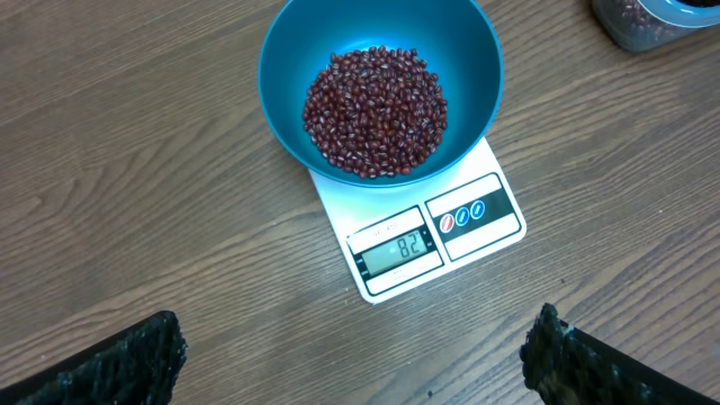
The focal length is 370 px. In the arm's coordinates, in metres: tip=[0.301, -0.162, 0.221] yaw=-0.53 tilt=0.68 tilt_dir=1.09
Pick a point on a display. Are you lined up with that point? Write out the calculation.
Display: at (398, 251)
Spot straight below the gripper: (367, 301)
Error right in the image ~ 0.026 m
Error up in the image ~ 0.041 m
Image right, in the arm's axes = (cos(yaw), sin(yaw)) = (cos(-0.53), sin(-0.53)) = (0.863, -0.506)
Image up, in the arm's axes = (-sin(yaw), cos(yaw)) = (0.506, 0.863)
Move = error right * image right + error up * image up = 0.026 * (0.863, -0.506) + 0.041 * (0.506, 0.863) = (0.043, 0.022) m
Target = tip + move = (0.301, -0.162) + (0.043, 0.022) = (0.344, -0.140) m
Distance to move = sqrt(0.043**2 + 0.022**2) = 0.048 m
Lined up (within 0.02 m)? 0.048 >= 0.02, so no
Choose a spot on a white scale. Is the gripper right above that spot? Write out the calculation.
White scale: at (416, 230)
Spot straight below the gripper: (367, 301)
Error right in the image ~ 0.042 m
Error up in the image ~ 0.059 m
Image right, in the arm's axes = (cos(yaw), sin(yaw)) = (cos(-0.53), sin(-0.53)) = (0.863, -0.506)
Image up, in the arm's axes = (-sin(yaw), cos(yaw)) = (0.506, 0.863)
Move = error right * image right + error up * image up = 0.042 * (0.863, -0.506) + 0.059 * (0.506, 0.863) = (0.066, 0.030) m
Target = tip + move = (0.301, -0.162) + (0.066, 0.030) = (0.367, -0.132) m
Distance to move = sqrt(0.066**2 + 0.030**2) = 0.072 m
Lined up (within 0.02 m)? 0.072 >= 0.02, so no
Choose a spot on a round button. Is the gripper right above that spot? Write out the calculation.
Round button: at (464, 213)
Spot straight below the gripper: (367, 301)
Error right in the image ~ 0.082 m
Error up in the image ~ 0.074 m
Image right, in the arm's axes = (cos(yaw), sin(yaw)) = (cos(-0.53), sin(-0.53)) = (0.863, -0.506)
Image up, in the arm's axes = (-sin(yaw), cos(yaw)) = (0.506, 0.863)
Move = error right * image right + error up * image up = 0.082 * (0.863, -0.506) + 0.074 * (0.506, 0.863) = (0.108, 0.022) m
Target = tip + move = (0.301, -0.162) + (0.108, 0.022) = (0.409, -0.140) m
Distance to move = sqrt(0.108**2 + 0.022**2) = 0.110 m
Lined up (within 0.02 m)? 0.110 >= 0.02, so no
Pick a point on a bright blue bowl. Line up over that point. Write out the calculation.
Bright blue bowl: at (321, 27)
Spot straight below the gripper: (367, 301)
Error right in the image ~ -0.039 m
Error up in the image ~ 0.215 m
Image right, in the arm's axes = (cos(yaw), sin(yaw)) = (cos(-0.53), sin(-0.53)) = (0.863, -0.506)
Image up, in the arm's axes = (-sin(yaw), cos(yaw)) = (0.506, 0.863)
Move = error right * image right + error up * image up = -0.039 * (0.863, -0.506) + 0.215 * (0.506, 0.863) = (0.075, 0.205) m
Target = tip + move = (0.301, -0.162) + (0.075, 0.205) = (0.376, 0.043) m
Distance to move = sqrt(0.075**2 + 0.205**2) = 0.218 m
Lined up before the move (within 0.02 m)? 0.218 >= 0.02, so no
